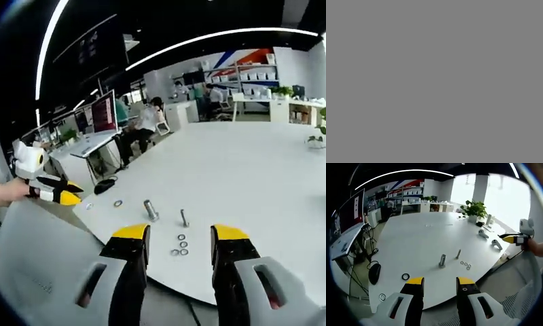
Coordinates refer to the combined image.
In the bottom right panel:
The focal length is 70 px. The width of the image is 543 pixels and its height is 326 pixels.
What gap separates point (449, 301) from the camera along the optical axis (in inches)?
7.77

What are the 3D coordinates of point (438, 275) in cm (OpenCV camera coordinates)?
(-0.4, 12.4, 27.9)

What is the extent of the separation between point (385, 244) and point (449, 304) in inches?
19.58

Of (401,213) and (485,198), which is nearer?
(485,198)

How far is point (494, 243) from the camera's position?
504mm

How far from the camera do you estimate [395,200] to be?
3.319 metres

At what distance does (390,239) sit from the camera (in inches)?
16.95

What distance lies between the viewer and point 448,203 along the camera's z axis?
3.110 m

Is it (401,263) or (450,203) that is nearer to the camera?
(401,263)

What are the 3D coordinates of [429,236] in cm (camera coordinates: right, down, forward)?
(-6.6, -7.0, 51.1)

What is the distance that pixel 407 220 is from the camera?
2.463 feet

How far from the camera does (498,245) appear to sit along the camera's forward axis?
480 millimetres

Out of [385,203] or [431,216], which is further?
[385,203]

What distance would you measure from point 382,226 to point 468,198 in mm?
4072

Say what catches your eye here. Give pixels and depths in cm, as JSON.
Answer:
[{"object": "bench", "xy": [410, 237], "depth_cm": 47.0}]

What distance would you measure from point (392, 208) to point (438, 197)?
3.097 metres

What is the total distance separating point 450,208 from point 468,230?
2.844m

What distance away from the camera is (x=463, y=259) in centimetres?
36.7
